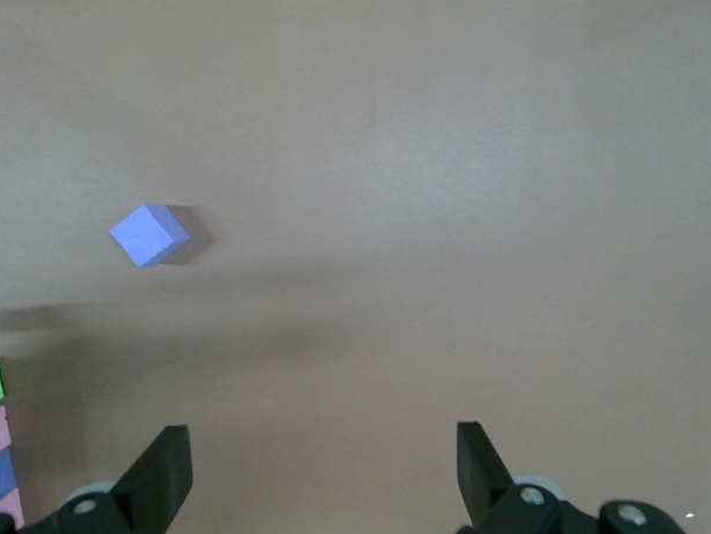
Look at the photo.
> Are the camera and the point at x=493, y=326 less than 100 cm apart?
yep
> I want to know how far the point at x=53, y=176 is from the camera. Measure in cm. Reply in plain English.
The point at x=53, y=176 has a depth from the camera of 61.6 cm.
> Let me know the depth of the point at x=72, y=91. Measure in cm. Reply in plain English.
The z-distance from the camera to the point at x=72, y=91 is 60.2 cm.
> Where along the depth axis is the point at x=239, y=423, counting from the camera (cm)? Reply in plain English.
The point at x=239, y=423 is at a depth of 65.5 cm.
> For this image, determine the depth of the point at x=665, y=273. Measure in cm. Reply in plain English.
By my estimate, the point at x=665, y=273 is 61.9 cm from the camera.
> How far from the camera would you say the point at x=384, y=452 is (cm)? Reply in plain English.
By my estimate, the point at x=384, y=452 is 65.7 cm from the camera.
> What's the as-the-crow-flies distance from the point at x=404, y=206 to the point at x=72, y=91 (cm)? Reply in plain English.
Measured point to point, the point at x=404, y=206 and the point at x=72, y=91 are 47.3 cm apart.
